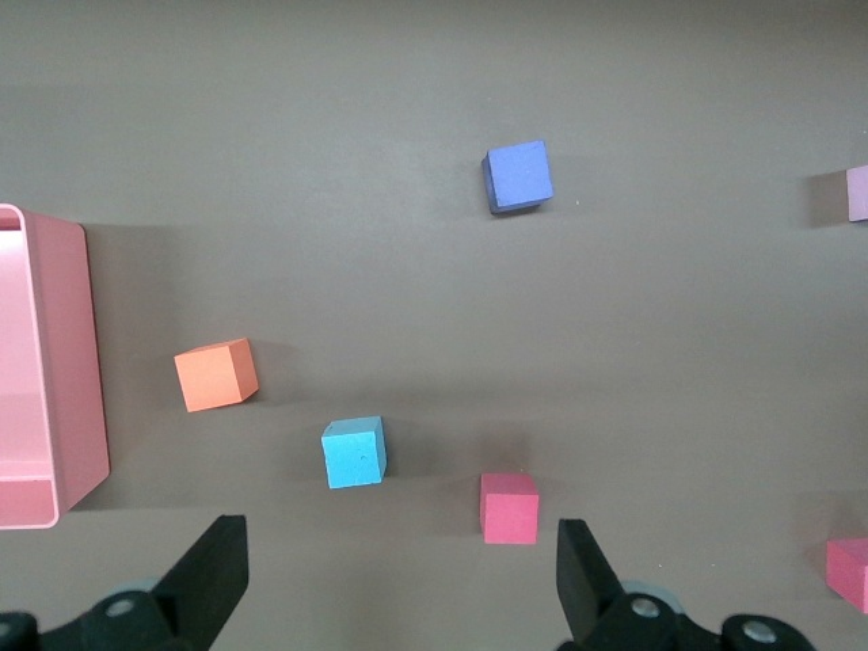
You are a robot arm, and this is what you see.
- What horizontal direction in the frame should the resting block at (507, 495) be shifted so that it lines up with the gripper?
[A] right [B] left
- B
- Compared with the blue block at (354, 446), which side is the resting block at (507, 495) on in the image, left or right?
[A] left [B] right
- B
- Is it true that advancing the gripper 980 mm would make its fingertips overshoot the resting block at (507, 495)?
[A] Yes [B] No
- A
